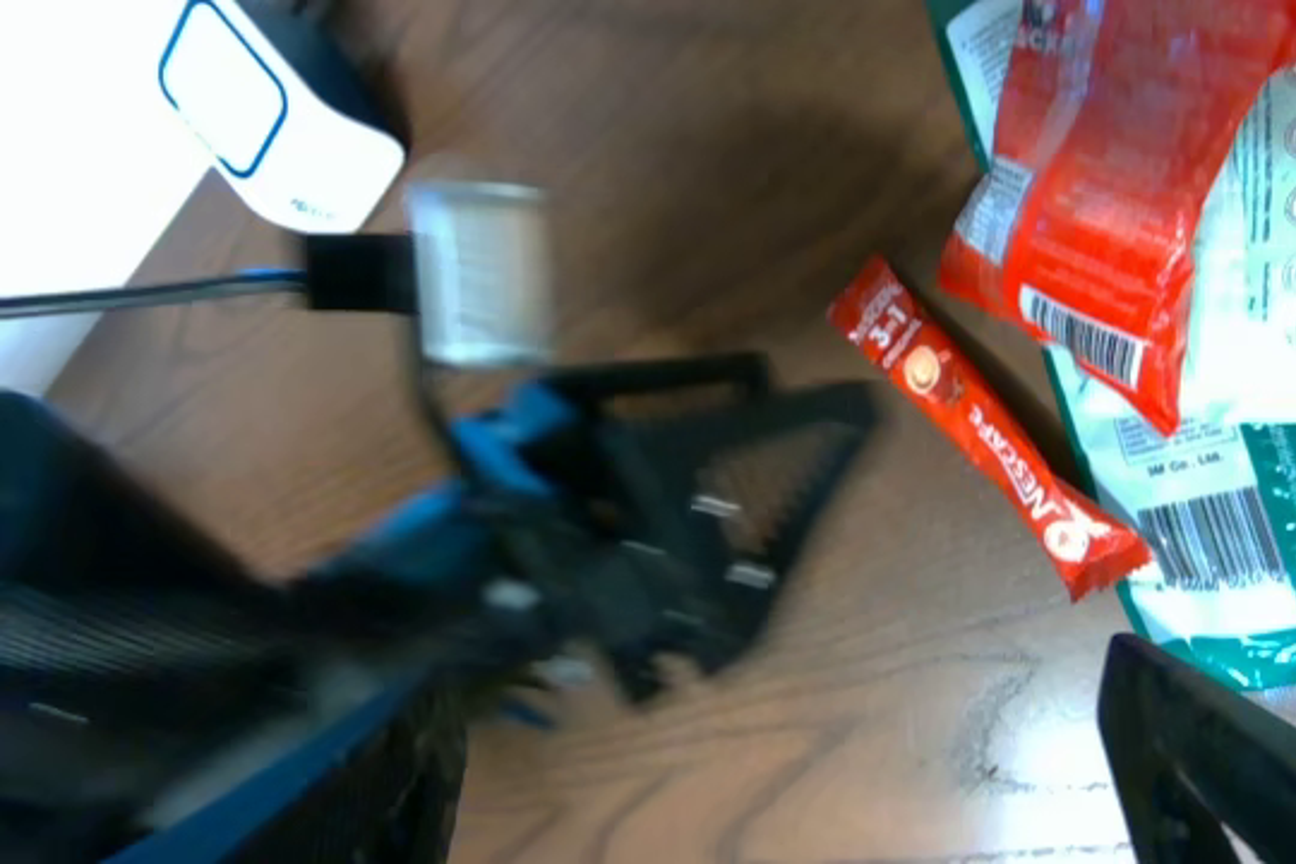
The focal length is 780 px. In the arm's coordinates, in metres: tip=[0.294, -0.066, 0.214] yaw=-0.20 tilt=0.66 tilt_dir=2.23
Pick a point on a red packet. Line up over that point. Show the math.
Red packet: at (1095, 550)
Where the gripper would land: (1063, 522)
Error right in the image ≈ 0.011 m
Error up in the image ≈ -0.010 m
Image right, in the arm's axes = (cos(yaw), sin(yaw)) = (cos(-0.20), sin(-0.20)) = (0.980, -0.199)
Image up, in the arm's axes = (-sin(yaw), cos(yaw)) = (0.199, 0.980)
Move = error right × image right + error up × image up = 0.011 × (0.980, -0.199) + (-0.010) × (0.199, 0.980) = (0.009, -0.012) m
Goal = tip + move = (0.294, -0.066) + (0.009, -0.012) = (0.303, -0.078) m
Distance to move = √(0.009² + (-0.012)²) = 0.015 m
Lined up already (within 0.02 m)? 0.015 < 0.02, so yes
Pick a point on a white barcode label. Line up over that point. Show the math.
White barcode label: at (1208, 531)
Where the gripper would land: (1063, 522)
Error right in the image ≈ 0.045 m
Error up in the image ≈ -0.001 m
Image right, in the arm's axes = (cos(yaw), sin(yaw)) = (cos(-0.20), sin(-0.20)) = (0.980, -0.199)
Image up, in the arm's axes = (-sin(yaw), cos(yaw)) = (0.199, 0.980)
Move = error right × image right + error up × image up = 0.045 × (0.980, -0.199) + (-0.001) × (0.199, 0.980) = (0.044, -0.010) m
Goal = tip + move = (0.294, -0.066) + (0.044, -0.010) = (0.338, -0.076) m
Distance to move = √(0.044² + (-0.010)²) = 0.045 m
Lined up already (within 0.02 m)? 0.045 ≥ 0.02, so no
